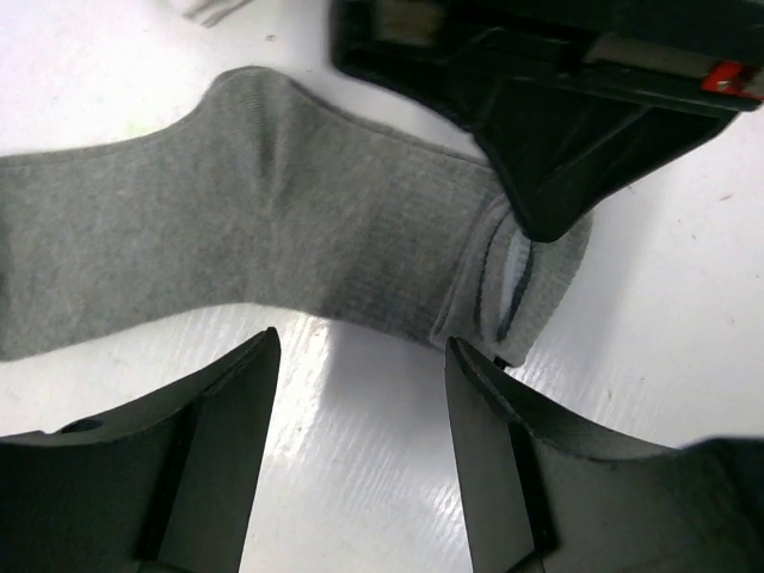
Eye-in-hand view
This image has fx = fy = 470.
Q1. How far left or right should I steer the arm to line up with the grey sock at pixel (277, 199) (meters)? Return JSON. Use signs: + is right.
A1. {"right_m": -0.038}

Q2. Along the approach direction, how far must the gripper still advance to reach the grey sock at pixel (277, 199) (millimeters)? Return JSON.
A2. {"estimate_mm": 71}

